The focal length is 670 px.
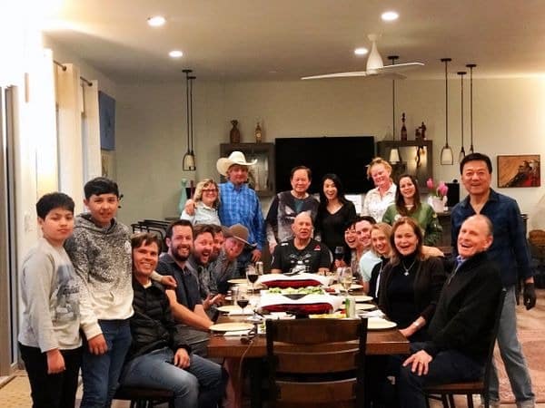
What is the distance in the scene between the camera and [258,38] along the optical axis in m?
6.41

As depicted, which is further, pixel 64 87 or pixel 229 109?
pixel 229 109

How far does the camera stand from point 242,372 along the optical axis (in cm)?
330

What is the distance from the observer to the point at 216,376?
3213 millimetres

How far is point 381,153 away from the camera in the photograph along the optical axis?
916cm

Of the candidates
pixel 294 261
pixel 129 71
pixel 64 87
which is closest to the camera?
pixel 294 261

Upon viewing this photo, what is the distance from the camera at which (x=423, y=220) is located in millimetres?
4914

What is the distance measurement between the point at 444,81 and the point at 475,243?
664 centimetres

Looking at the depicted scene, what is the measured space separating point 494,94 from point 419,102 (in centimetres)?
106

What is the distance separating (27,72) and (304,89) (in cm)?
469

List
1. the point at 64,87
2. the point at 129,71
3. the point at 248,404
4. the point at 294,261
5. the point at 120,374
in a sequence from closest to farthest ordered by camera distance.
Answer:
the point at 120,374
the point at 248,404
the point at 294,261
the point at 64,87
the point at 129,71

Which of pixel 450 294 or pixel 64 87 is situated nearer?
pixel 450 294

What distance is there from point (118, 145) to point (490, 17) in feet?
17.7

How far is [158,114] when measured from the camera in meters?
9.28

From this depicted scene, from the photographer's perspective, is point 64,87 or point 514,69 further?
point 514,69

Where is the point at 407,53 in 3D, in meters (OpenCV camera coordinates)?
(1.48, -1.65, 7.32)

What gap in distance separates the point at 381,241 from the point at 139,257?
62.2 inches

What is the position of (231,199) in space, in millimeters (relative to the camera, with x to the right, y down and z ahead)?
(-352, -35, 5676)

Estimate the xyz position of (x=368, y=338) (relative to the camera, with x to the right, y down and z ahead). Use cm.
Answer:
(40, 56, 278)

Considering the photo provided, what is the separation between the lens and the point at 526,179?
935cm

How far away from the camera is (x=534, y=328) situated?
6.09 metres

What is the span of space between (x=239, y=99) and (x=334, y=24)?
11.7ft

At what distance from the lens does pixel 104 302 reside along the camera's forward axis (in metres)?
2.83
